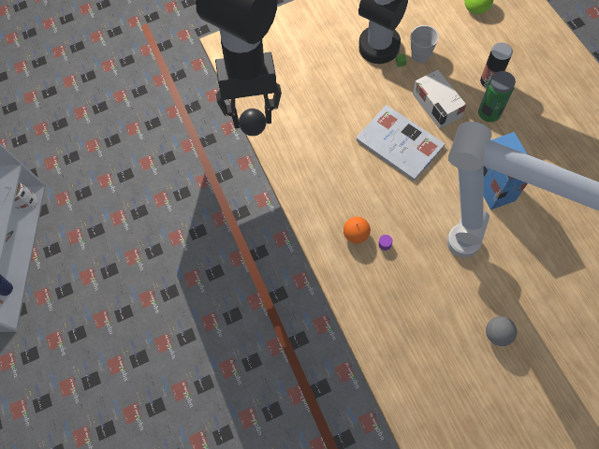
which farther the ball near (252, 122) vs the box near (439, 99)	box
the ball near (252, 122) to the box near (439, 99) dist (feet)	1.9
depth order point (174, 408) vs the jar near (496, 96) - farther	point (174, 408)
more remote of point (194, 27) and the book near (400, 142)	point (194, 27)
